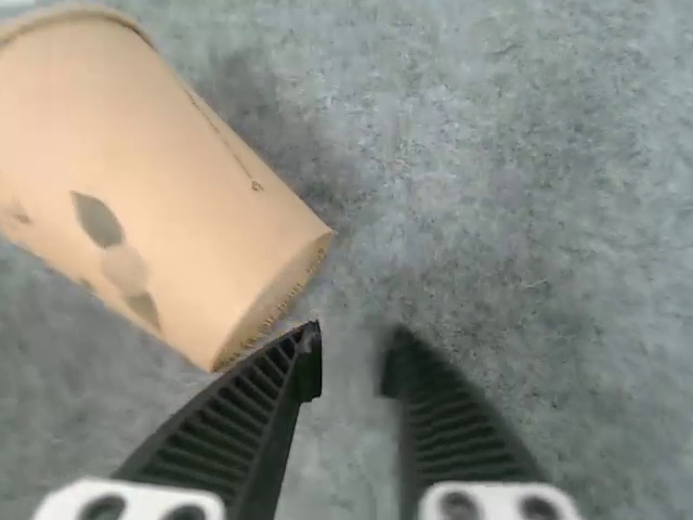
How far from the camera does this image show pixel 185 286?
11.0 cm

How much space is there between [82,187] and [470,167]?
0.124m

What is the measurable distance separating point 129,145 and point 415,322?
0.324 feet

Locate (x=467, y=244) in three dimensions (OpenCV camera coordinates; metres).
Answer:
(0.038, -0.006, 0.168)

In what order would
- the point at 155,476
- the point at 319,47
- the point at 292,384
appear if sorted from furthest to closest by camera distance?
the point at 319,47 > the point at 292,384 > the point at 155,476

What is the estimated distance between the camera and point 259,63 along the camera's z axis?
19.4cm

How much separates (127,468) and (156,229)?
5.1cm

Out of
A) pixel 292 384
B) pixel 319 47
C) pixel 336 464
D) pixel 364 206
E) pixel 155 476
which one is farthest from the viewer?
pixel 319 47

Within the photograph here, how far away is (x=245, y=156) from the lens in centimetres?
12.6

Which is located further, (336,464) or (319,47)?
(319,47)

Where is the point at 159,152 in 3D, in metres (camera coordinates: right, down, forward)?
(-0.045, -0.025, 0.112)

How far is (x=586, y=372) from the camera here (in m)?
0.155

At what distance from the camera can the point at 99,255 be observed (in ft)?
0.368

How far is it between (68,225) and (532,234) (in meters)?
0.138

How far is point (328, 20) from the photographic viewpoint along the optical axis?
199 millimetres

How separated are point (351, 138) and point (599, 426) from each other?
12.7 cm

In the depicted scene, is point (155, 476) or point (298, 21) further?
point (298, 21)

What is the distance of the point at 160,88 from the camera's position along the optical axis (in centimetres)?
12.0

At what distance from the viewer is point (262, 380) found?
0.347 ft

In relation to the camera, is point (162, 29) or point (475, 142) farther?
point (162, 29)

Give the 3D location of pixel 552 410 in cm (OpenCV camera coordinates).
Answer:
(6.1, 4.6, 15.2)

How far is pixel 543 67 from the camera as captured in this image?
0.187 metres

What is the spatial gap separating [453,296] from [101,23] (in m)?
0.126
